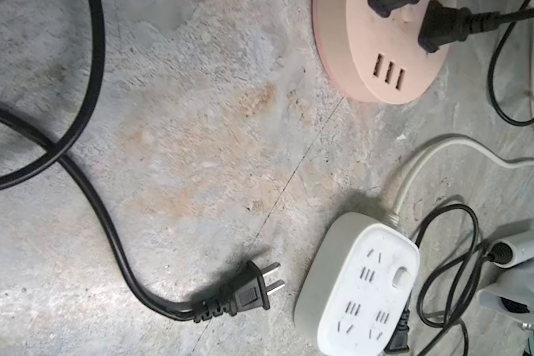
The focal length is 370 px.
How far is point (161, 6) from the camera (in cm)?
17.0
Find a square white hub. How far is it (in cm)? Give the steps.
Pixel: (358, 291)
Edges: (327, 355), (385, 224)
Apparent size = sqrt((385 - 327)^2 + (355 - 224)^2) = 143 px
True size: about 9.6 cm
Depth = focal length * true size / apparent size = 370 * 9.6 / 143 = 24.8 cm
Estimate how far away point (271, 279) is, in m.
0.253
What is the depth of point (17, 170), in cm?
14.1
